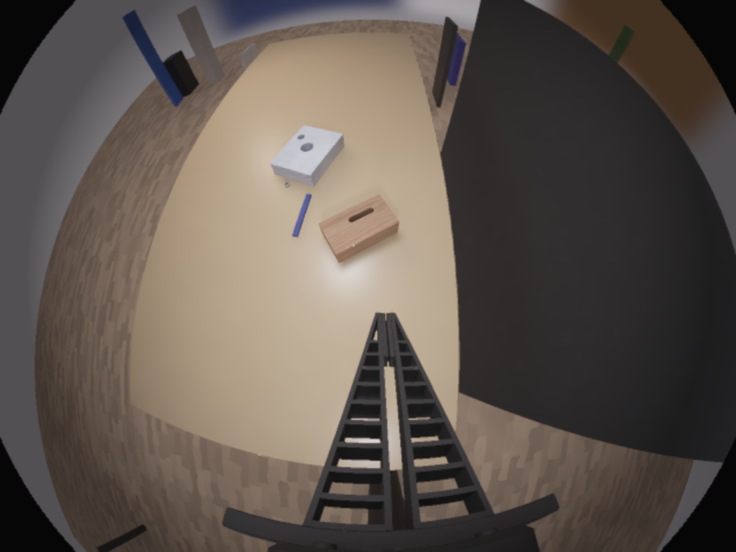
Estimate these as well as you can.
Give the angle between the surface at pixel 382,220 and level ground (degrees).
0
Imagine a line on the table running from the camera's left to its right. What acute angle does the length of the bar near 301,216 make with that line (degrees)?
80
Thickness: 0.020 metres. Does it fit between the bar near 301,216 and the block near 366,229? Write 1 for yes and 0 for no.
1
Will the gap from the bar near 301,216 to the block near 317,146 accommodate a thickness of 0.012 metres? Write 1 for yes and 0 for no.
1
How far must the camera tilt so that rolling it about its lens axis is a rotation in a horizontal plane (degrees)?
18
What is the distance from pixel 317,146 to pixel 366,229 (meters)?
0.192
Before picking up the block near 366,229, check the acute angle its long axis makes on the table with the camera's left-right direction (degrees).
29
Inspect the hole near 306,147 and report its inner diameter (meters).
0.024
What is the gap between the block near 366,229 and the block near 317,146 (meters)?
0.091
